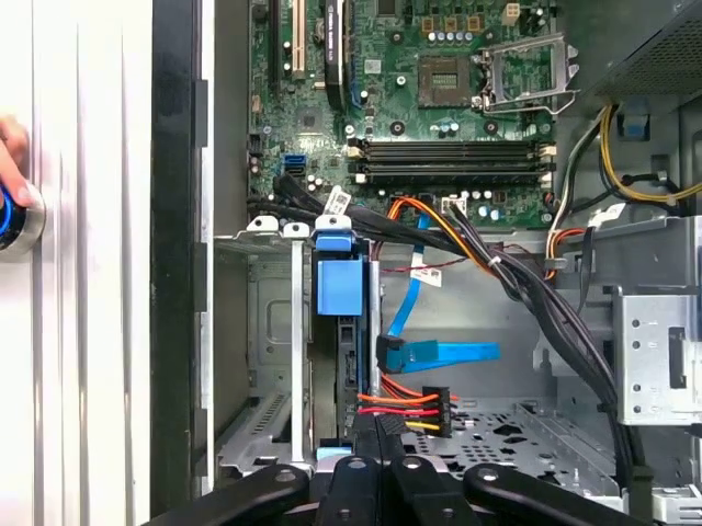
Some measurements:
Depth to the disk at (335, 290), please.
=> Somewhere near 21.0 cm.
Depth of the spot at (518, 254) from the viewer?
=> I'd say 35.3 cm.
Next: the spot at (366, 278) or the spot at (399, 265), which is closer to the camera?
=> the spot at (366, 278)
